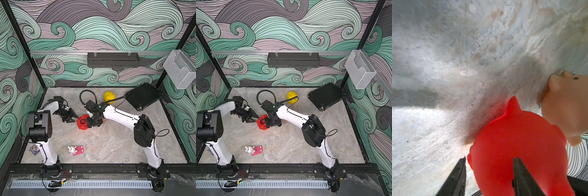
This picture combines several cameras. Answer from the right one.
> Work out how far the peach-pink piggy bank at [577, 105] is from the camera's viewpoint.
Its depth is about 18.1 cm.
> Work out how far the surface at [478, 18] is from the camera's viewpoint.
Its depth is about 8.3 cm.
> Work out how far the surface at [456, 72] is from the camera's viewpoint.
Its depth is about 9.4 cm.
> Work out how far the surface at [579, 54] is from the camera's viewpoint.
Its depth is about 24.8 cm.
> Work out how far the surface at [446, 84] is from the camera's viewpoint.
Its depth is about 9.4 cm.
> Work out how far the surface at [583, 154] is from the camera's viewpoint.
Its depth is about 67.7 cm.
